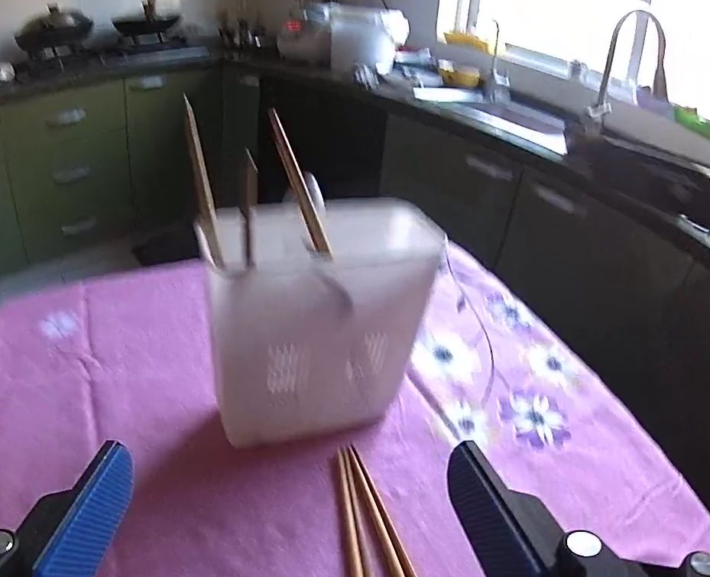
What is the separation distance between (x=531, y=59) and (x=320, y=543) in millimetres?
1655

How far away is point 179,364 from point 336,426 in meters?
0.148

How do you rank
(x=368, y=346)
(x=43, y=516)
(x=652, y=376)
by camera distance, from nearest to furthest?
(x=43, y=516) → (x=368, y=346) → (x=652, y=376)

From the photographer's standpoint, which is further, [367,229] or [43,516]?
[367,229]

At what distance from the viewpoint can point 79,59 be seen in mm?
1467

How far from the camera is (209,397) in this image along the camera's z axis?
359 millimetres

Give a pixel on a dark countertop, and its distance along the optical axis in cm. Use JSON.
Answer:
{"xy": [630, 178], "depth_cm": 82.0}

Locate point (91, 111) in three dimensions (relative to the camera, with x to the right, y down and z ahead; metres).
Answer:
(-0.916, -0.663, 1.411)

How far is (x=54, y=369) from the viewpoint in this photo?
13.80 inches

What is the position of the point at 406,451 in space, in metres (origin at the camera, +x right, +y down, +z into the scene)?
(0.042, 0.124, 0.346)

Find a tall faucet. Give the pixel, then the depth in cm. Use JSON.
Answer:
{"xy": [606, 64], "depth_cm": 104.5}

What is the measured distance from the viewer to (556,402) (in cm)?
41.4

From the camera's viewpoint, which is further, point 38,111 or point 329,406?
point 38,111

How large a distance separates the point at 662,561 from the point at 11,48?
2.363 m

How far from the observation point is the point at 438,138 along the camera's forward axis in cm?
107.8

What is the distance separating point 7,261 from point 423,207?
1.517 meters

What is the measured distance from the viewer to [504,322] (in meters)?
0.510

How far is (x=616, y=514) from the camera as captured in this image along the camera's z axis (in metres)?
0.313

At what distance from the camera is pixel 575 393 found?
0.428 m
